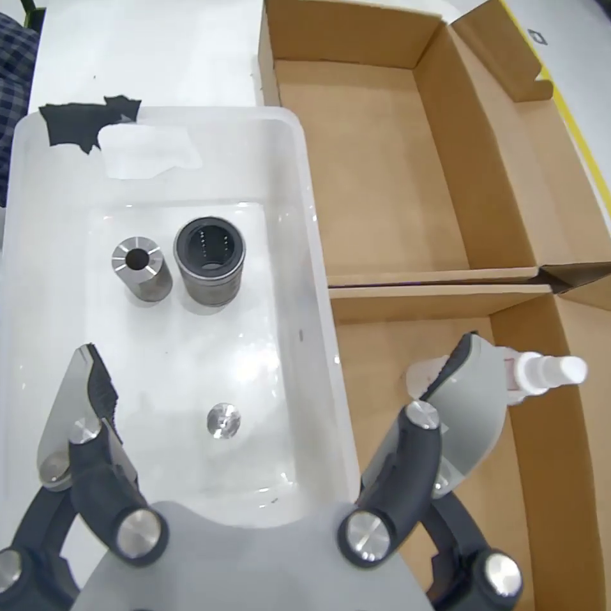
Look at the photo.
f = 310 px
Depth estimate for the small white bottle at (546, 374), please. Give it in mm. 162
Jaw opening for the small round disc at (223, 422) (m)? 0.028
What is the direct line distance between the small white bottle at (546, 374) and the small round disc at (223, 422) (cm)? 22.4
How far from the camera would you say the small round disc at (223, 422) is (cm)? 25.7
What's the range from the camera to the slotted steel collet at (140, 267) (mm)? 244
